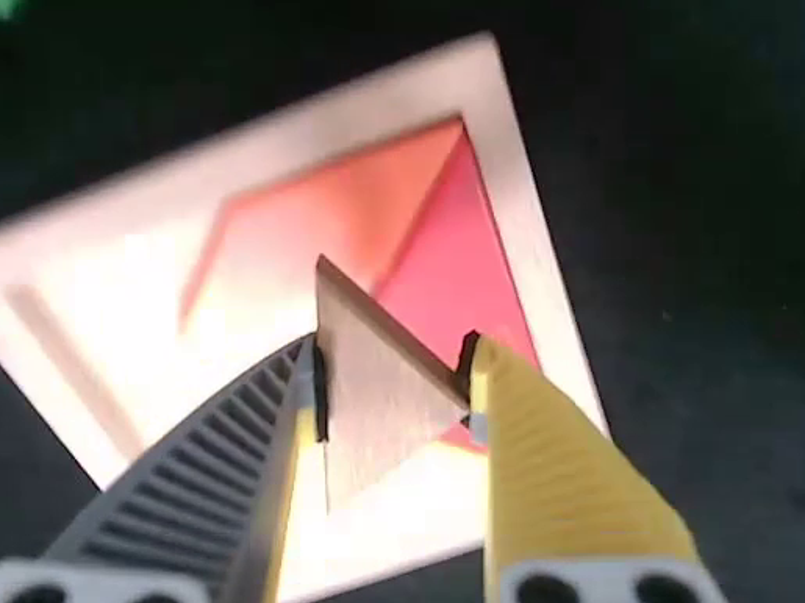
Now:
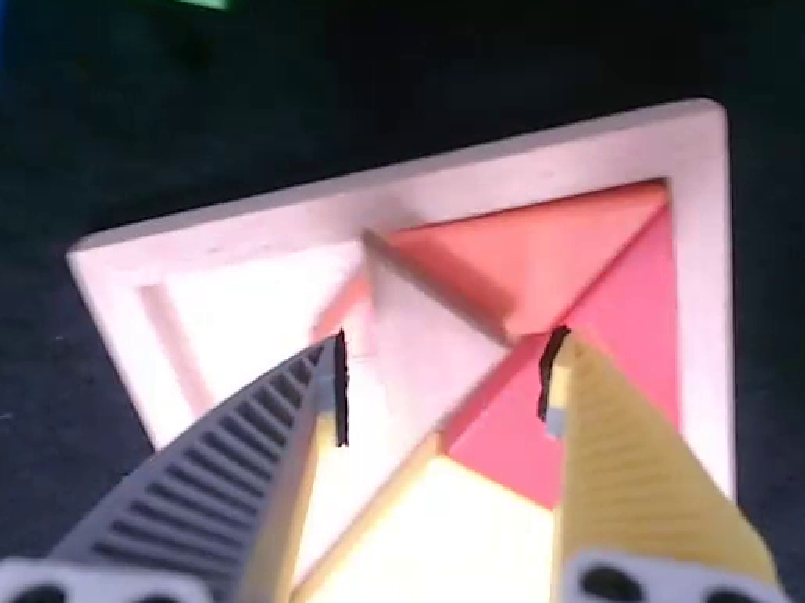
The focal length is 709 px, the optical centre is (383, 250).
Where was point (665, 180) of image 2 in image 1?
[458, 111]
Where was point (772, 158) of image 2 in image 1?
[553, 79]
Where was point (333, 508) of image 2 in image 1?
hidden
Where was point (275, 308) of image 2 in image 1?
[142, 286]
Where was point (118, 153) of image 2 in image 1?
out of view
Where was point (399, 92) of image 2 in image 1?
[208, 68]
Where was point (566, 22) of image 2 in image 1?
out of view
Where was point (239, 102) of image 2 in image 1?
[64, 98]
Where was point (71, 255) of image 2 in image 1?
out of view
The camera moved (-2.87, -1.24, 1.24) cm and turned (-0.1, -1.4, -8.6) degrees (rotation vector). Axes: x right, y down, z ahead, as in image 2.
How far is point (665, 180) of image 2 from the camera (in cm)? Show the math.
Match in image 1: (458, 111)
Lens distortion: small
Corrected for the turn = (458, 111) rotated by (0.1, 1.4, 8.6) degrees = (496, 123)
Disparity in x = 496 - 665 = -169 px
Pixels from centre = 496 - 383 = 113 px
Depth = (focal length × move right - pixels from centre × move ahead) / disparity = (709 × (-2.87) - 113 × 1.24) / (-169) = (-2034.83 - 140.12) / (-169) = -2174.95 / (-169) = 12.9 cm
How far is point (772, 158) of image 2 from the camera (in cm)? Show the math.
Match in image 1: (553, 79)
Lens distortion: small
Corrected for the turn = (553, 79) rotated by (0.1, 1.4, 8.6) degrees = (595, 105)
Disparity in x = 595 - 772 = -177 px
Pixels from centre = 595 - 383 = 212 px
Depth = (focal length × move right - pixels from centre × move ahead) / disparity = (709 × (-2.87) - 212 × 1.24) / (-177) = (-2034.83 - 262.88) / (-177) = -2297.71 / (-177) = 13.0 cm
